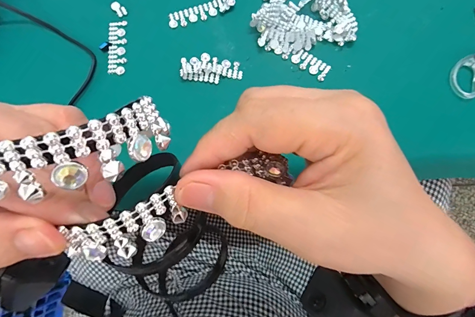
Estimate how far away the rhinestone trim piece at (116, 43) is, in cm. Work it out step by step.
Edge pixels: (117, 1), (117, 75)
Actual span ≈ 8.4 cm
Span in pixels = 75 - 1 = 74 px
Focal length ≈ 290 px
Depth = focal length · actual span / span in pixels = 290 · 8.4 / 74 = 32.9 cm
